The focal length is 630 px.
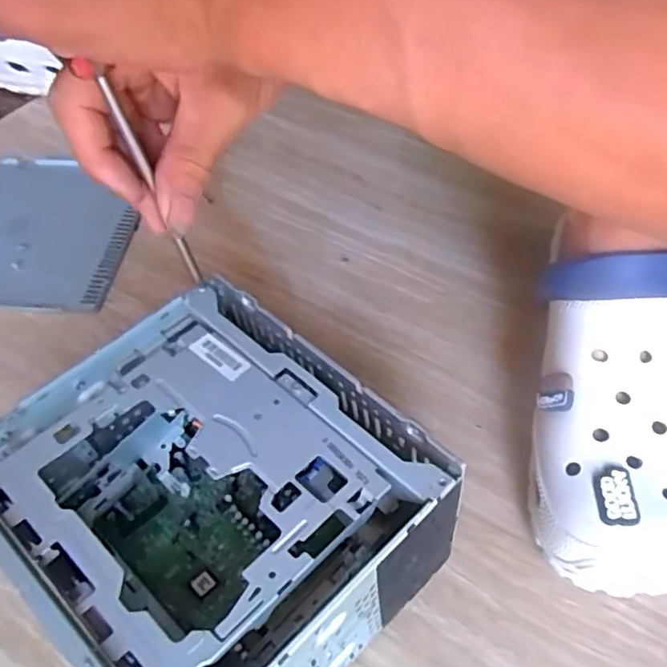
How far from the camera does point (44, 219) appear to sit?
1.874 feet

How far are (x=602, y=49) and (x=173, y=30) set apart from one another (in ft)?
0.440

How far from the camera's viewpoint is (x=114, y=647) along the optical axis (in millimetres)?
234

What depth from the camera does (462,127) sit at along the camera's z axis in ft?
0.633

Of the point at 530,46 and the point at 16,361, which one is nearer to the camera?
the point at 530,46

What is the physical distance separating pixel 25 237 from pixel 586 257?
451mm

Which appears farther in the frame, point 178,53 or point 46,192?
point 46,192

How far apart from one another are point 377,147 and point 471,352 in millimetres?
251

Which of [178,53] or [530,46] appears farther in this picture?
[178,53]

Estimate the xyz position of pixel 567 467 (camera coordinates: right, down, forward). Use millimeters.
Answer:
(124, 71, 316)

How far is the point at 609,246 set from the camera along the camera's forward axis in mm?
311

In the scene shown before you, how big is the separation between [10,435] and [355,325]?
0.767 ft

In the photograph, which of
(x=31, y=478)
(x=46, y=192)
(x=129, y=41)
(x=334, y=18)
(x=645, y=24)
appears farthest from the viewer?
(x=46, y=192)

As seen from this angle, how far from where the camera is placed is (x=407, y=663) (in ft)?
1.006

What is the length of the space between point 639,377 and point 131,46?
27.2cm

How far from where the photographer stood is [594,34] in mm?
167

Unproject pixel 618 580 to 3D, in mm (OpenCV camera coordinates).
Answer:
(144, 125, 295)

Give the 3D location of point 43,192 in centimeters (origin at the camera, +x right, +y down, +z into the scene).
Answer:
(-25.2, -12.0, 59.8)

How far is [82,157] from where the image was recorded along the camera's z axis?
290 millimetres

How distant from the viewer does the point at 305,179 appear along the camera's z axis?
0.569 m

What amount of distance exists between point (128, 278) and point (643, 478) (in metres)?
0.399

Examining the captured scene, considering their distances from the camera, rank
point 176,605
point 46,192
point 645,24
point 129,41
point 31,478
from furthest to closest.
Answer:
point 46,192
point 176,605
point 31,478
point 129,41
point 645,24

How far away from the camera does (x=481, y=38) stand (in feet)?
0.596
